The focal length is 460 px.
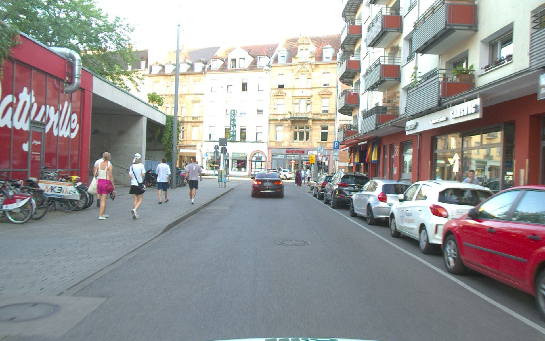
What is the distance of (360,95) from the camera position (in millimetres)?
38563

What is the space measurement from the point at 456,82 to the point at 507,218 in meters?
12.3

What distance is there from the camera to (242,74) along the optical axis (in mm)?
73323

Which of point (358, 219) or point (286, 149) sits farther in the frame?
point (286, 149)

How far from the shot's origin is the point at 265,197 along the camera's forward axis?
2597cm

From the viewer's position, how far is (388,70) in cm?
2736

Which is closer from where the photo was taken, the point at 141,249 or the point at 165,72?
the point at 141,249

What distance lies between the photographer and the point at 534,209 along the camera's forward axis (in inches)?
226

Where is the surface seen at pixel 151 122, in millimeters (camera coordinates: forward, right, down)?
(32309, -8839, -3038)

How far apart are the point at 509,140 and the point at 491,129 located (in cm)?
265

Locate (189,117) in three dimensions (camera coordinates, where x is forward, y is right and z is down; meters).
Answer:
(76.94, -14.70, -8.08)

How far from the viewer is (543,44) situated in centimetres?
1084

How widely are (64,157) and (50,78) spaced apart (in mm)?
3011

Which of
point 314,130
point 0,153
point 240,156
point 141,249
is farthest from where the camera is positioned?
point 240,156

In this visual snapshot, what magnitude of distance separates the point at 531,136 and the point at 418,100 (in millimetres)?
6295

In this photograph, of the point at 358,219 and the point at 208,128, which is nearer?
the point at 358,219

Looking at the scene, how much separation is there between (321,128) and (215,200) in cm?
4717

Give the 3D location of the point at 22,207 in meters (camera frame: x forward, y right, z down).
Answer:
(10.52, -5.85, 0.87)

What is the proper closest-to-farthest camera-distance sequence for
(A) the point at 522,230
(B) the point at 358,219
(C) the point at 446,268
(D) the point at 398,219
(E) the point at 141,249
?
(A) the point at 522,230 < (C) the point at 446,268 < (E) the point at 141,249 < (D) the point at 398,219 < (B) the point at 358,219

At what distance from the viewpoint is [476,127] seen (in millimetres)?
17531

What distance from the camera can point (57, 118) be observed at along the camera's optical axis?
16.6 meters

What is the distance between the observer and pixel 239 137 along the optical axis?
241 ft

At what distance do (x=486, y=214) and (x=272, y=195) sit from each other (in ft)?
62.7
